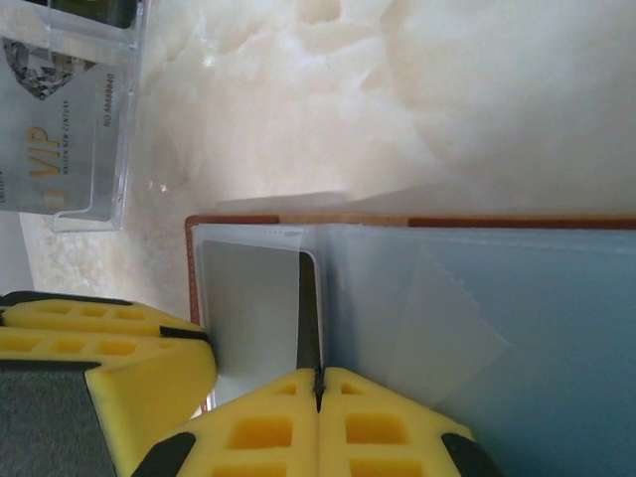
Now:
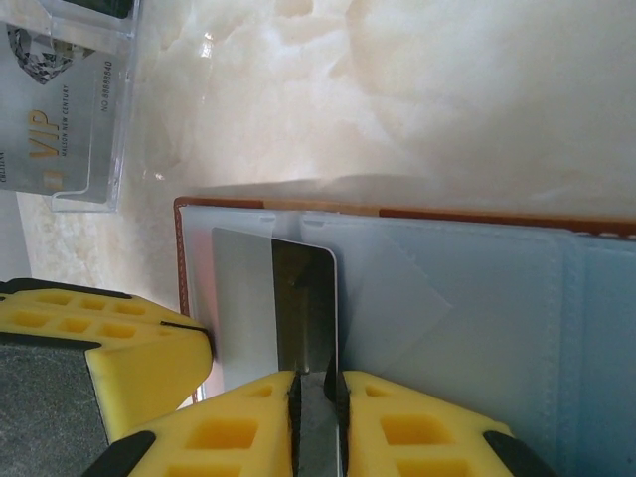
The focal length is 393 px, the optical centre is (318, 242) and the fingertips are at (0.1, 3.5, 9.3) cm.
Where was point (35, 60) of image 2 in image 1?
[33, 74]
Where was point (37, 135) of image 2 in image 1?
[37, 153]
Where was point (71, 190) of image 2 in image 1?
[73, 209]
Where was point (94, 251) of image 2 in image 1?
[98, 265]
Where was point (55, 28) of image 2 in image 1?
[53, 40]
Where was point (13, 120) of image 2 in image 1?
[12, 138]
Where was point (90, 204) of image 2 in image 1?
[94, 222]
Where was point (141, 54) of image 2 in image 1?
[145, 65]
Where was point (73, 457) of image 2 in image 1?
out of view
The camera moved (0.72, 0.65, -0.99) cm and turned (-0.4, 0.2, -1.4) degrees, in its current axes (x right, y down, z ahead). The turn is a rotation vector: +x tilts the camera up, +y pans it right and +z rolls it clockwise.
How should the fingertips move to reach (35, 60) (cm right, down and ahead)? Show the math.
Same point in image 1: (33, 74)
Lens distortion: small
Without the rotation = (33, 74) rotated by (0.4, -0.2, 1.4) degrees = (34, 63)
Shift in y = 63 − 60 = 3 px, too small to triangulate
Depth ≈ 16.8 cm
Right of the camera ≈ -12.3 cm
Down from the camera ≈ -7.9 cm
From the fingertips = (right, down, depth) − fingertips = (-12.3, -7.9, 16.8) − (0.1, 3.5, 9.3) = (-12.4, -11.4, 7.5) cm
Would closing now pinch that exact spot? no
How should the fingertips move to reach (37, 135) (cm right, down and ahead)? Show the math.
Same point in image 1: (37, 153)
Lens distortion: small
Without the rotation = (37, 153) rotated by (0.4, -0.2, 1.4) degrees = (37, 143)
Shift in y = 143 − 135 = 8 px, too small to triangulate
Depth ≈ 18.9 cm
Right of the camera ≈ -13.7 cm
Down from the camera ≈ -5.2 cm
From the fingertips = (right, down, depth) − fingertips = (-13.7, -5.2, 18.9) − (0.1, 3.5, 9.3) = (-13.8, -8.7, 9.6) cm
Would closing now pinch that exact spot? no
